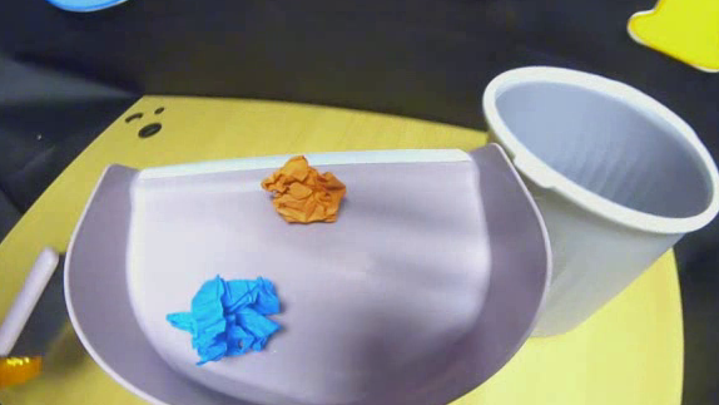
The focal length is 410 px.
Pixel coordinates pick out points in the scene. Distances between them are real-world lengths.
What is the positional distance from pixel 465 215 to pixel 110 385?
29.0 cm

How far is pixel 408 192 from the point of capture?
0.607ft

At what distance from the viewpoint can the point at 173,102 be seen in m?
0.541

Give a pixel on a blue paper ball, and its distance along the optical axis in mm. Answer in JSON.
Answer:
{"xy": [227, 317], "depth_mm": 149}

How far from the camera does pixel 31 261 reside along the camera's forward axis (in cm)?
32.7

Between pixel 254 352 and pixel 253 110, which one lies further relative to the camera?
pixel 253 110

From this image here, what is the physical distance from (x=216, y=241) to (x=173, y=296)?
35 mm

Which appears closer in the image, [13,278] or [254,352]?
[254,352]

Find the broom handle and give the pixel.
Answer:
(24, 299)

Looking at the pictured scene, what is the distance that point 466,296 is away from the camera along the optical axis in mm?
160

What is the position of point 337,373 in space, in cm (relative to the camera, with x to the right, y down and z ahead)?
(-0.7, 7.4, 14.1)

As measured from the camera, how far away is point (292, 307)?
158 mm

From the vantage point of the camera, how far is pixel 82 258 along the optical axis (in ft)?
0.460

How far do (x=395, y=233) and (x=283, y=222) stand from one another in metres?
0.050

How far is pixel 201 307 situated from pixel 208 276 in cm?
1.8

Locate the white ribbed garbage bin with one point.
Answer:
[606, 192]

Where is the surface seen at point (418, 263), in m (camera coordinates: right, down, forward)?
(0.026, 0.029, 0.169)

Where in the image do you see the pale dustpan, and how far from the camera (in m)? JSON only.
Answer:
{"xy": [381, 291], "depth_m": 0.162}

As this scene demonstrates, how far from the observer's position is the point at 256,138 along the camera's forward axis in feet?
1.478

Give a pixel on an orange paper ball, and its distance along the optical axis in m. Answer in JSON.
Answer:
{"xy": [306, 189], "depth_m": 0.180}

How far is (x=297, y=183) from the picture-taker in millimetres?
182

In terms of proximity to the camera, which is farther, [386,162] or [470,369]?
[386,162]
